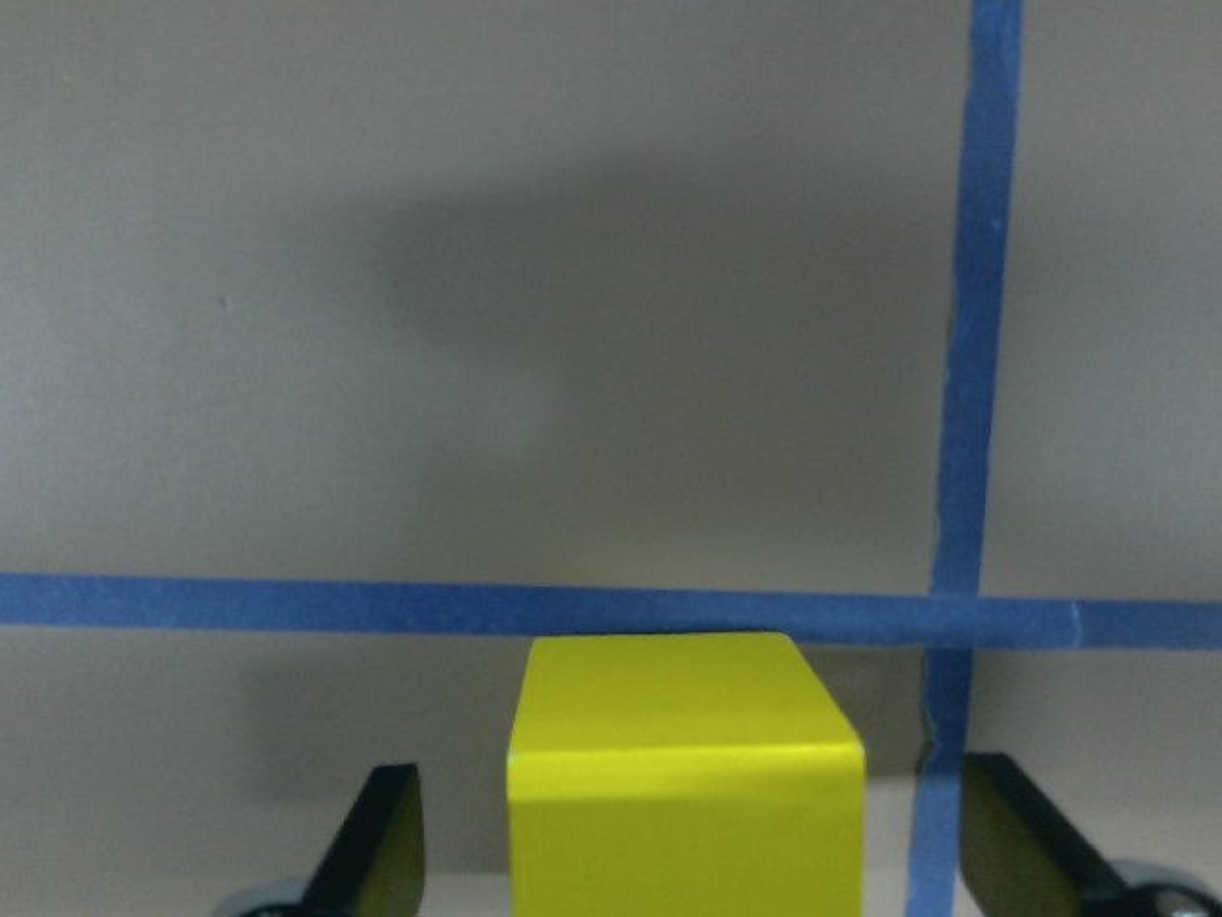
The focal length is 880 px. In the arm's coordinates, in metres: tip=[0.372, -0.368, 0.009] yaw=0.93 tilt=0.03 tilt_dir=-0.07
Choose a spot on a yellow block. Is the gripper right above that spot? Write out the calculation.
Yellow block: pixel (686, 767)
Going straight down, the gripper lands at: (679, 748)
Error right in the image ~ -0.003 m
Error up in the image ~ 0.021 m, after correcting for the viewing angle (in raw pixels, the point is below the landing spot)
Image right, in the arm's axes = (cos(yaw), sin(yaw)) = (cos(0.93), sin(0.93)) = (0.598, 0.802)
Image up, in the arm's axes = (-sin(yaw), cos(yaw)) = (-0.802, 0.598)
Move = error right * image right + error up * image up = -0.003 * (0.598, 0.802) + 0.021 * (-0.802, 0.598) = (-0.019, 0.010) m
New position = tip + move = (0.372, -0.368) + (-0.019, 0.010) = (0.353, -0.358) m
Length of the move = sqrt((-0.019)**2 + 0.010**2) = 0.021 m
Lined up (within 0.02 m)? 0.021 >= 0.02, so no
